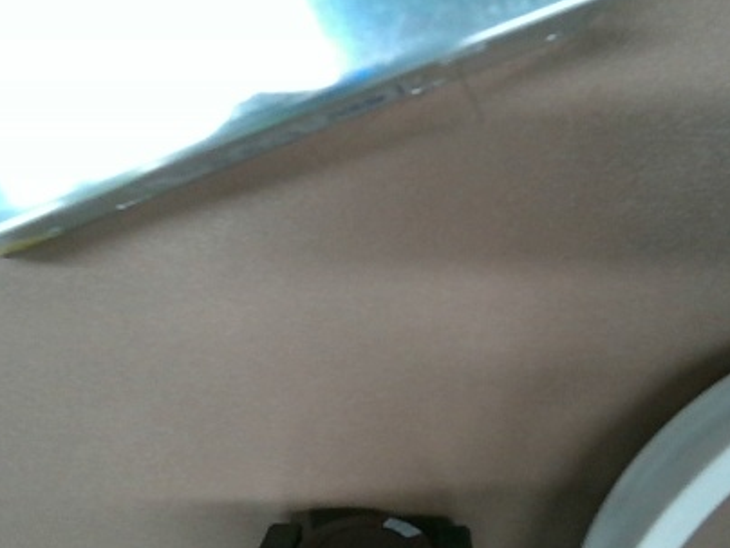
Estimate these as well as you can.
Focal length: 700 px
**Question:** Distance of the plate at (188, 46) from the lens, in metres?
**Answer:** 0.105 m.

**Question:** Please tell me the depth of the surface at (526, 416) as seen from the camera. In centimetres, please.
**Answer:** 15.0 cm.

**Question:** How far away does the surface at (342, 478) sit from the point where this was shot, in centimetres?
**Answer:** 15.6 cm.

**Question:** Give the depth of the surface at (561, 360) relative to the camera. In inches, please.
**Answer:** 5.8 in.

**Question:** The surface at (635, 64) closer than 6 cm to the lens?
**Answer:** No.

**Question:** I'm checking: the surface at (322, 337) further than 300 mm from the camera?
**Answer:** No.

